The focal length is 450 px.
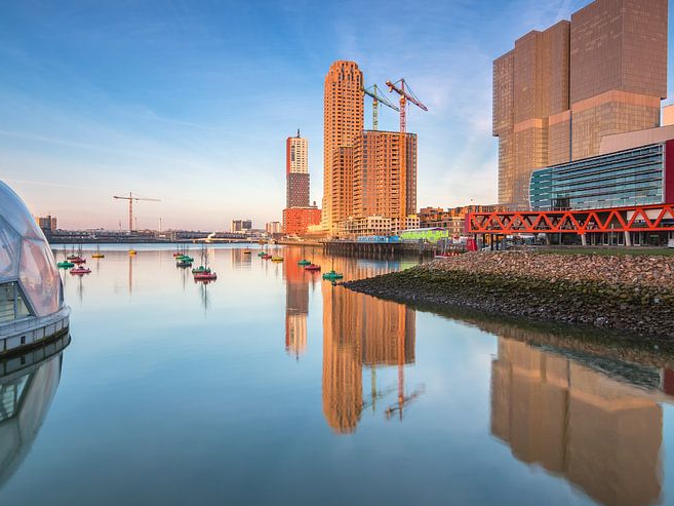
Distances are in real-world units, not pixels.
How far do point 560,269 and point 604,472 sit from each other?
93.6ft

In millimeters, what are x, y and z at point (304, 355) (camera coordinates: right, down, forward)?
(-1545, 4800, 21138)

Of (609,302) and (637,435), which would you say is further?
(609,302)

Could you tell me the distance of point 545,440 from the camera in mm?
11678

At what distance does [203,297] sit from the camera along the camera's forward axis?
43138mm

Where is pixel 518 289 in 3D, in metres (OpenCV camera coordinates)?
(13.30, 2.71, 33.36)

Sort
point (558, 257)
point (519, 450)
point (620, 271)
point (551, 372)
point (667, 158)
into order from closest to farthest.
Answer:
1. point (519, 450)
2. point (551, 372)
3. point (620, 271)
4. point (558, 257)
5. point (667, 158)

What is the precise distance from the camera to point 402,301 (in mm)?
37338

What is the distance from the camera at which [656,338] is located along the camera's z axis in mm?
21951

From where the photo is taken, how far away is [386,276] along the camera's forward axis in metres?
47.7

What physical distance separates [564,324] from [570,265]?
37.9 feet

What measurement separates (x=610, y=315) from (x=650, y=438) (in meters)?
15.4

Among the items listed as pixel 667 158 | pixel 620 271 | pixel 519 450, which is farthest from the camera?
pixel 667 158

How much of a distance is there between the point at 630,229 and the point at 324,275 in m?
34.5

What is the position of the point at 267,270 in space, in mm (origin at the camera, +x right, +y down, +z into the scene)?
(-12389, 3101, 79732)

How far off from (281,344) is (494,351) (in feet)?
34.6

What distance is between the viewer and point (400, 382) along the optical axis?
675 inches

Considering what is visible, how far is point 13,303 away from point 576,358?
903 inches

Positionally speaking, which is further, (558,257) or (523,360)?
(558,257)

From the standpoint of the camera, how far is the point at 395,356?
21.0 metres

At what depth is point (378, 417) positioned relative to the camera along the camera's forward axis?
13464mm

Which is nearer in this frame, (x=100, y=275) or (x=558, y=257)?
(x=558, y=257)

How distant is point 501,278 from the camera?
1464 inches
